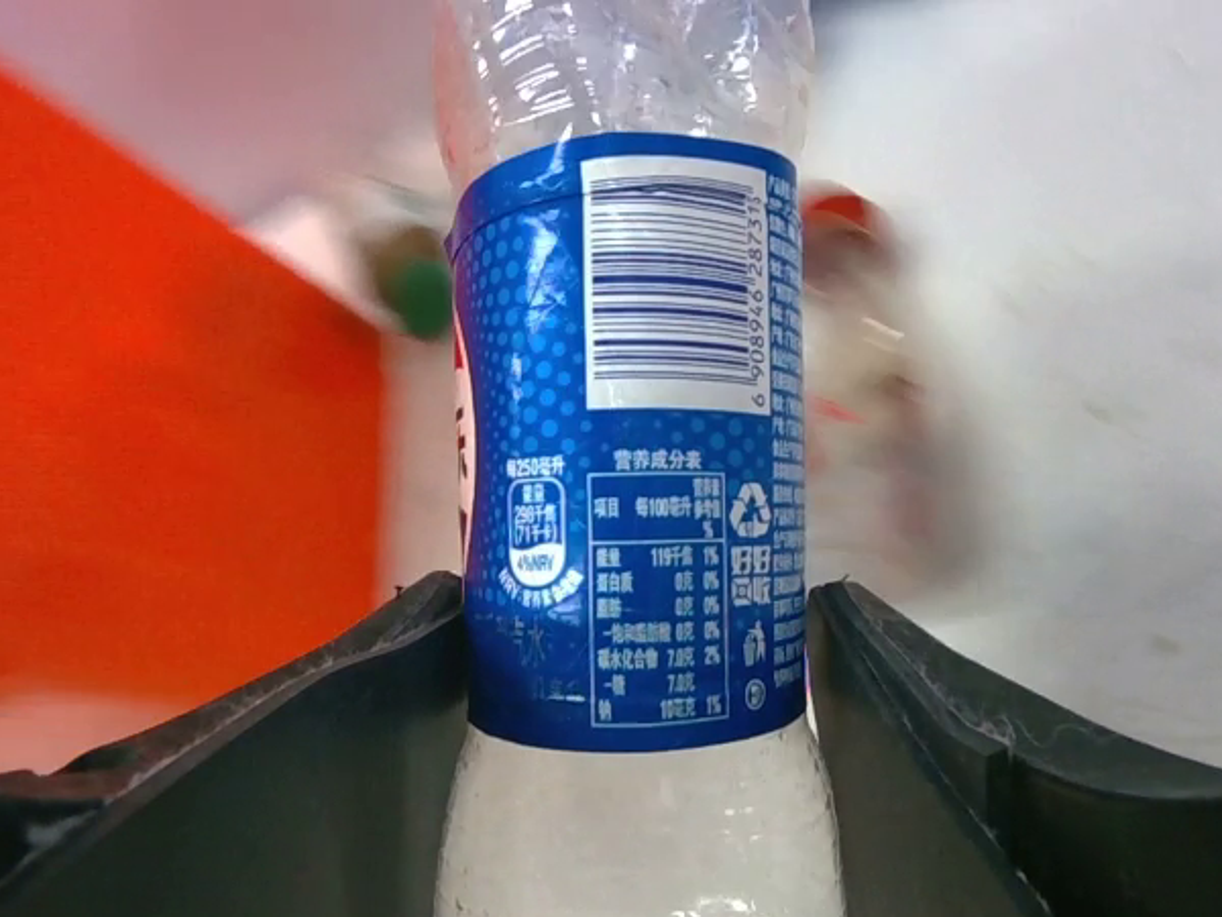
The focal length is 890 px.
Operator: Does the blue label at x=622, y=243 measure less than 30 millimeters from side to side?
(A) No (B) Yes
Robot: (A)
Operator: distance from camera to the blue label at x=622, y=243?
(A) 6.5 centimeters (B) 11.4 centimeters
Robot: (B)
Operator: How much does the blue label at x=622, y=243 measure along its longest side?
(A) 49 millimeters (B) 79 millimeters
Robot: (B)
